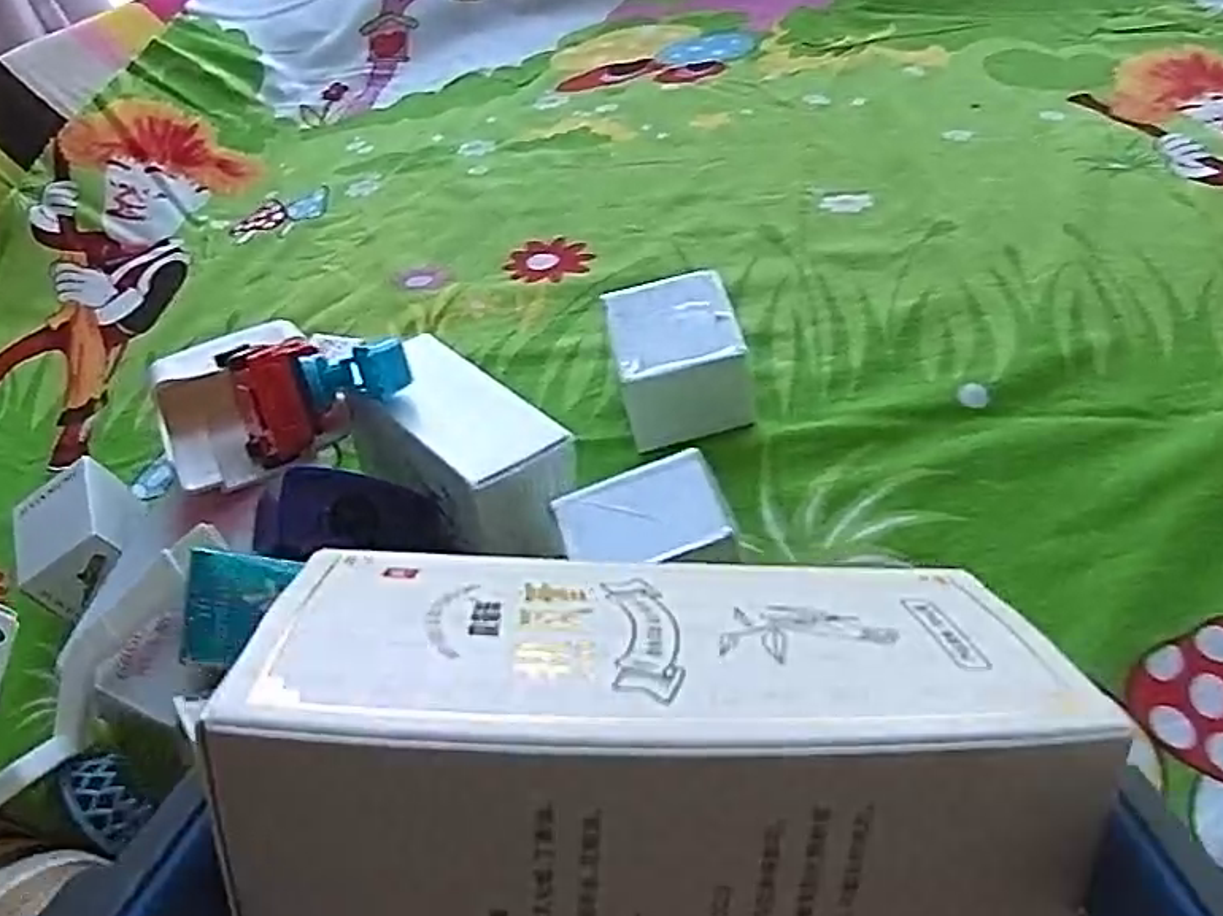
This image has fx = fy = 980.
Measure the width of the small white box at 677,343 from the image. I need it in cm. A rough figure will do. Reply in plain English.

Edge to edge, the small white box at 677,343 spans 4 centimetres.

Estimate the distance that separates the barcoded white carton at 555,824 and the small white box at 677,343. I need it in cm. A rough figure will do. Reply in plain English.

The distance separating the barcoded white carton at 555,824 and the small white box at 677,343 is roughly 23 centimetres.

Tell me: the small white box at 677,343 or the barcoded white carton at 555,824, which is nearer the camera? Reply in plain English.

Between the small white box at 677,343 and the barcoded white carton at 555,824, the one closer to the camera is the barcoded white carton.

